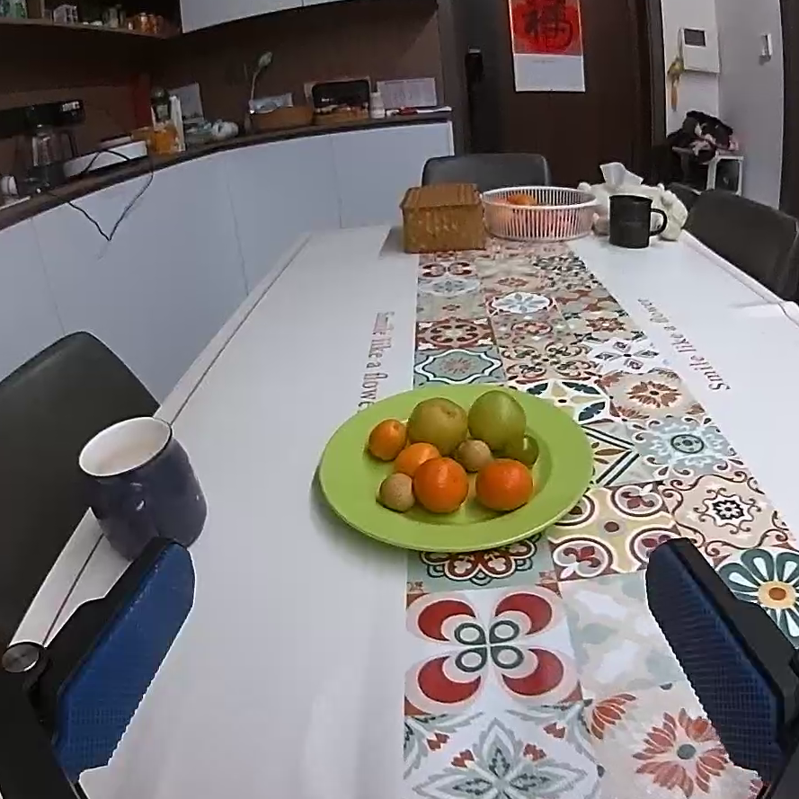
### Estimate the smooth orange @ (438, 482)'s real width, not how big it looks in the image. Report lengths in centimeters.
4.0 cm

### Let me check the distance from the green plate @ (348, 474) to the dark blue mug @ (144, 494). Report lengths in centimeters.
16.3 cm

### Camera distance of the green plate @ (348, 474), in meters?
0.437 m

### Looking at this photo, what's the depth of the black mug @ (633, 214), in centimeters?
97.7 cm

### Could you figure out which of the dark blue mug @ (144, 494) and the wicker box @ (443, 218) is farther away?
the wicker box

